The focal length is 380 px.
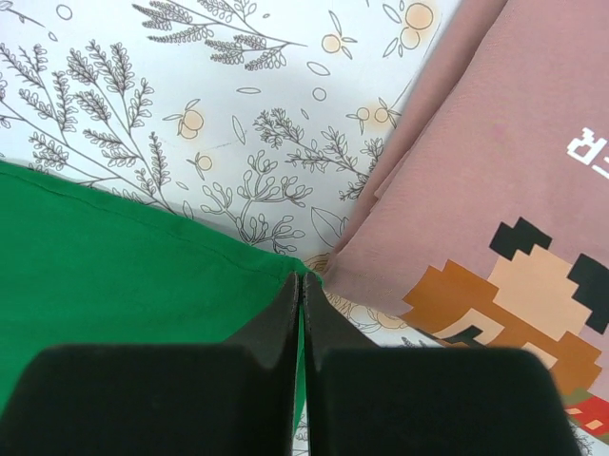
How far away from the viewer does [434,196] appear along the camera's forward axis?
0.166 metres

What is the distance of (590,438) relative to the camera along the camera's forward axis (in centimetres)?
23.5

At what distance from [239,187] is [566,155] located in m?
0.152

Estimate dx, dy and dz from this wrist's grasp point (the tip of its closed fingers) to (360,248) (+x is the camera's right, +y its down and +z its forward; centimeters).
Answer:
(2.6, -1.2, 1.9)

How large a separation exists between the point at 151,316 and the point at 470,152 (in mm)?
172

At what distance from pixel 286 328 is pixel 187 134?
123 mm

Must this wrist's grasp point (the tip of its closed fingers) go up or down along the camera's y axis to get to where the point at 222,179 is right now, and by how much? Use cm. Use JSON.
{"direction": "up", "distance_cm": 4.5}

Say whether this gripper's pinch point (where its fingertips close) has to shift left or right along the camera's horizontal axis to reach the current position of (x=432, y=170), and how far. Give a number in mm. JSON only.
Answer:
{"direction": "right", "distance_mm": 57}

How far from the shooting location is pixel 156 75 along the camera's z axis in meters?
0.170

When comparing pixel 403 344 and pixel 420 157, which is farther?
pixel 403 344

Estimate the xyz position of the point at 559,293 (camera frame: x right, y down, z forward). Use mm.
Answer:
(120, 29, 175)

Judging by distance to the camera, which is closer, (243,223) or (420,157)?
(420,157)

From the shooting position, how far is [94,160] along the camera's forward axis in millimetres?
177

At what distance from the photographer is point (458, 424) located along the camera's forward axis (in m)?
0.030

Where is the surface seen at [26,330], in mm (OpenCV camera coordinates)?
(-140, 49, 185)

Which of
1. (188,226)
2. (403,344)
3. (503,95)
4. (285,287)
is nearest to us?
(285,287)

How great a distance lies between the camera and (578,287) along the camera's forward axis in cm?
17.6

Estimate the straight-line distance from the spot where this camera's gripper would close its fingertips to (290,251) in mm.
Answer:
46

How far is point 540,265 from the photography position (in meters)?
0.174

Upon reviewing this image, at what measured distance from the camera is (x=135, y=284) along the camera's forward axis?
18.6 centimetres

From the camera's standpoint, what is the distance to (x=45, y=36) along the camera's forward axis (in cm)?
16.3

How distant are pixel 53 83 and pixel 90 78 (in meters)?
0.017

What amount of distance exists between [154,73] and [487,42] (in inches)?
5.71

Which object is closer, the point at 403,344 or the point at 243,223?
the point at 243,223

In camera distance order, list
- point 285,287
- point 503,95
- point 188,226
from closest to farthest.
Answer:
point 285,287 < point 503,95 < point 188,226

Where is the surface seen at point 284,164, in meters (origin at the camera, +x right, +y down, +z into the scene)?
(-0.010, -0.033, 0.183)

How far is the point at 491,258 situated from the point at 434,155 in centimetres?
5.5
